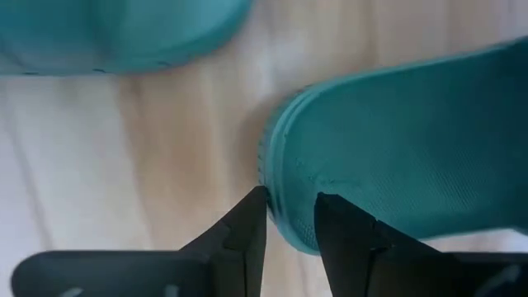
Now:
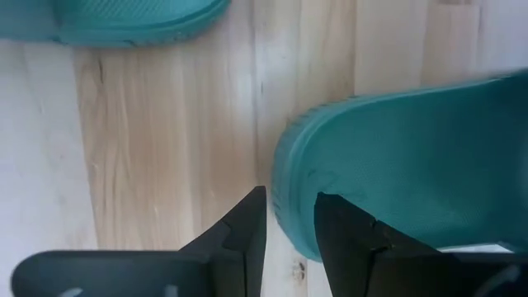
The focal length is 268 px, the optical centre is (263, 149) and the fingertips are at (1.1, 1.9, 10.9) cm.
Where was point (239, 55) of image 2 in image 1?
[261, 58]
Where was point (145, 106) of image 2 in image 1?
[180, 117]
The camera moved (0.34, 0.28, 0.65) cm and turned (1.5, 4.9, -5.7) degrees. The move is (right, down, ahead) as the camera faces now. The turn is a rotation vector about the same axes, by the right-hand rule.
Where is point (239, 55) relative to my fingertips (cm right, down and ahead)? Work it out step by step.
Match in image 1: (261, 58)
Lens distortion: small
With the camera's turn undone = (261, 58) rotated by (-1.5, -4.9, 5.7) degrees = (247, 65)
Parallax in y = 65 - 55 = 10 px
Pixels from centre = 65 - 149 = -84 px
Depth = (focal length * move down - pixels from centre * move ahead) / parallax = (268 * 0.28 - (-84) * 0.65) / 10 = (75.04 - (-54.6)) / 10 = 129.64 / 10 = 13.0 cm
Right of the camera = (x - centre x) * depth / focal length = (239 - 263) * 13.0 / 268 = -1.2 cm
Down from the camera = (y - centre y) * depth / focal length = (55 - 149) * 13.0 / 268 = -4.6 cm
From the fingertips = (right, down, depth) - fingertips = (-1.2, -4.6, 13.0) - (1.1, 1.9, 10.9) = (-2.3, -6.5, 2.1) cm
Between the fingers? no
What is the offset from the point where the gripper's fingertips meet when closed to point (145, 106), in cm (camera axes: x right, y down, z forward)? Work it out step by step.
Match in image 1: (180, 117)
Lens distortion: small
With the camera's turn undone = (180, 117) rotated by (-1.5, -4.9, 5.7) degrees = (158, 114)
Parallax in x = 158 - 145 = 13 px
Pixels from centre = 158 - 263 = -105 px
Depth = (focal length * move right - pixels from centre * move ahead) / parallax = (268 * 0.34 - (-105) * 0.65) / 13 = (91.12 - (-68.25)) / 13 = 159.37 / 13 = 12.3 cm
Right of the camera = (x - centre x) * depth / focal length = (145 - 263) * 12.3 / 268 = -5.4 cm
Down from the camera = (y - centre y) * depth / focal length = (106 - 149) * 12.3 / 268 = -2.0 cm
From the fingertips = (right, down, depth) - fingertips = (-5.4, -2.0, 12.3) - (1.1, 1.9, 10.9) = (-6.5, -3.9, 1.4) cm
Between the fingers? no
